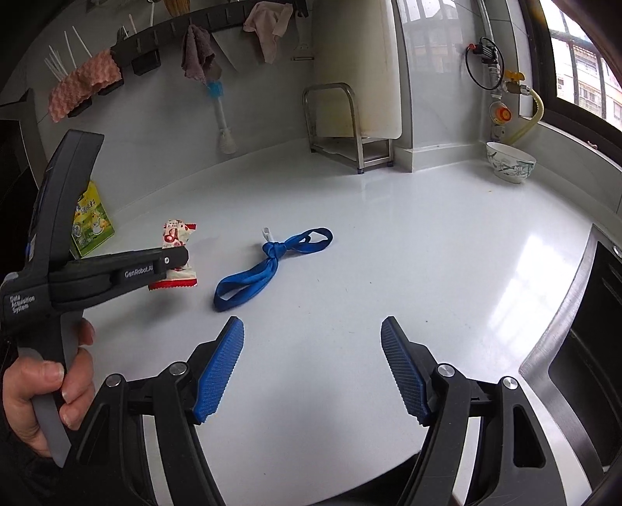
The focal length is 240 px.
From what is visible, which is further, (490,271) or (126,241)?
(126,241)

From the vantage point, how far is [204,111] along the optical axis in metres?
0.41

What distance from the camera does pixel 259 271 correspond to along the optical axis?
0.23 m

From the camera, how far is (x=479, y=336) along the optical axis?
0.15 metres

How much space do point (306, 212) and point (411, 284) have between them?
176 millimetres

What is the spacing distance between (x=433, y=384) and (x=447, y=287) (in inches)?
5.72

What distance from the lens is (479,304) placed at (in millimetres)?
168

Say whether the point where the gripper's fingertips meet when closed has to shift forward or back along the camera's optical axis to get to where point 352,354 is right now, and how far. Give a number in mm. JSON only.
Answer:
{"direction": "forward", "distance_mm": 31}

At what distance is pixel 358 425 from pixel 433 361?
0.253 feet

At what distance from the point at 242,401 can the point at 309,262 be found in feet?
0.48

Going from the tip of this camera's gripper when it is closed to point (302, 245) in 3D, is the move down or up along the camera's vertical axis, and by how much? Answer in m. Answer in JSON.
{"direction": "up", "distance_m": 0.059}

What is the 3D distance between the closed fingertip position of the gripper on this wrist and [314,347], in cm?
4.7

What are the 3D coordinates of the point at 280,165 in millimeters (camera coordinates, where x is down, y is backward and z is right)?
(-227, -506, -73)

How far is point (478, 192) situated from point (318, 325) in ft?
1.11

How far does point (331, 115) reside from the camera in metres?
0.41

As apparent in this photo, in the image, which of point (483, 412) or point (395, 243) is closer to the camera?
point (483, 412)

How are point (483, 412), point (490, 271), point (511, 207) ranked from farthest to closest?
point (511, 207)
point (490, 271)
point (483, 412)

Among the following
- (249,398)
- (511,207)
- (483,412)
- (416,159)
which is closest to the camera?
(483,412)

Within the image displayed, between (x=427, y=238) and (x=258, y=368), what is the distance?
21.3cm

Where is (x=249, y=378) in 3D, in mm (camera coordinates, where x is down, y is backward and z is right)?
(82, -156, -46)

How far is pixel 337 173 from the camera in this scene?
0.41m

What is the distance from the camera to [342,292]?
0.21 meters

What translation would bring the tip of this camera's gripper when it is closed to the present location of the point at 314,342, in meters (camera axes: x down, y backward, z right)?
(0.021, -0.044, 0.000)

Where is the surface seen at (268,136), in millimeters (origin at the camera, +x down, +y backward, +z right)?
(-304, -497, -102)

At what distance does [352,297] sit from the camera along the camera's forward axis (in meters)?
0.20

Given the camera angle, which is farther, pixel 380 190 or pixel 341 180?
pixel 341 180

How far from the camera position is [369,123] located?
0.32m
